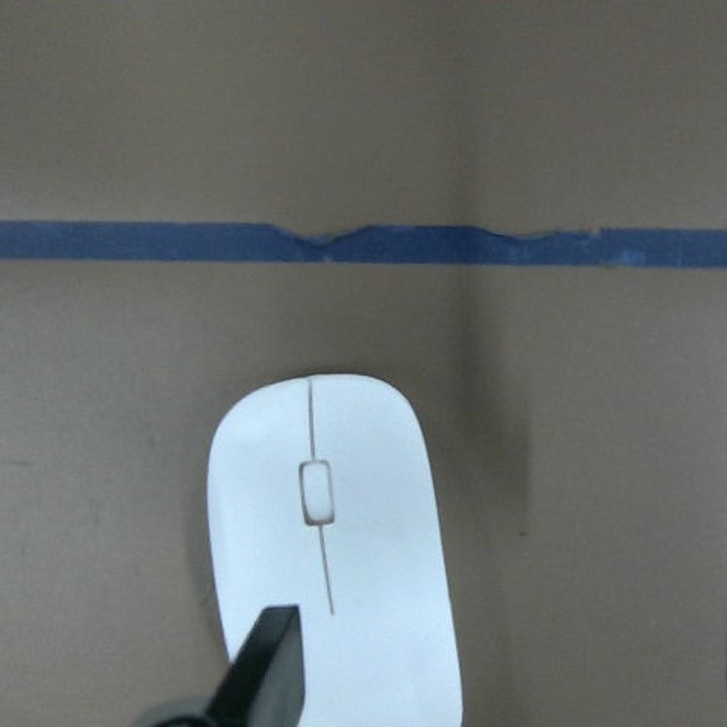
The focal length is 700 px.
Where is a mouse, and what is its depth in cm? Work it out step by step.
Location: (336, 547)
Opposite edges: (214, 575), (441, 543)
Size in the image = sqrt((441 - 214)^2 + (575 - 543)^2) = 229 px
Physical size: about 5.6 cm
Depth = focal length * physical size / size in the image = 700 * 5.6 / 229 = 17.1 cm
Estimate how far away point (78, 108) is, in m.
0.178
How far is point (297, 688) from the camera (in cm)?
14.1
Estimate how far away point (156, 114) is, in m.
0.178
